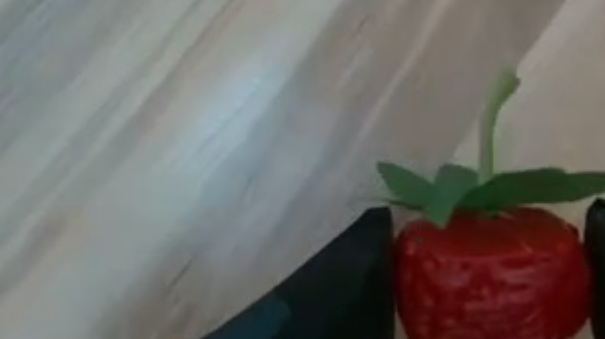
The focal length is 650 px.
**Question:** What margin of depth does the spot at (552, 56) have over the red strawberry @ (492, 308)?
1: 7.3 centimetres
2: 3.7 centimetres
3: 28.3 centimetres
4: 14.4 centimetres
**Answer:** 2

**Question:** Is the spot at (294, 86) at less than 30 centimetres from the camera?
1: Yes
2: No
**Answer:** 1

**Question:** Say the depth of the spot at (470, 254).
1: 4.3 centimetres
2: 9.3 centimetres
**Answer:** 2

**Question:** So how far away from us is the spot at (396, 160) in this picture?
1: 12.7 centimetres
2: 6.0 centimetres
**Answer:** 1

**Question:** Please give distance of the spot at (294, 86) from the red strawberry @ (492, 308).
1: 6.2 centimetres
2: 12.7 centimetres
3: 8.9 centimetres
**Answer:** 1

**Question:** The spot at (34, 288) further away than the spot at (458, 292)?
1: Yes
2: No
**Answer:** 1

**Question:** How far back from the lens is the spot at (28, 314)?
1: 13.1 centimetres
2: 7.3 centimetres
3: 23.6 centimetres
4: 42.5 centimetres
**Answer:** 1

